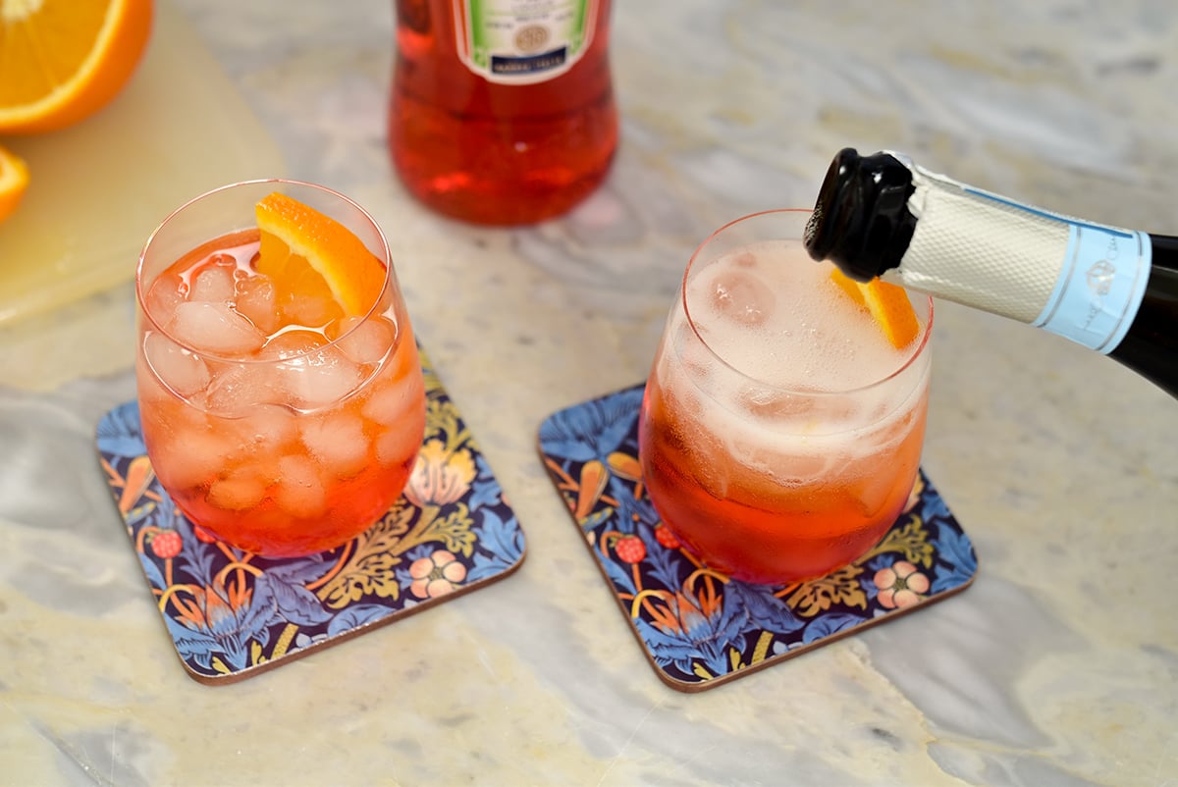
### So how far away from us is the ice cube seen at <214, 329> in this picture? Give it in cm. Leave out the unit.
53.8

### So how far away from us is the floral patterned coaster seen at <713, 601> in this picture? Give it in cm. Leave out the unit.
59.3

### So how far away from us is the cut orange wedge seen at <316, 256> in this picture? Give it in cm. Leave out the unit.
54.5

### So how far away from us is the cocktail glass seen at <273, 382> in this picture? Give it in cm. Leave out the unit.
52.8

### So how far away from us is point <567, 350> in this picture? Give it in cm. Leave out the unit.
67.2

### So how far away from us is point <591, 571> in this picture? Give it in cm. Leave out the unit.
61.1

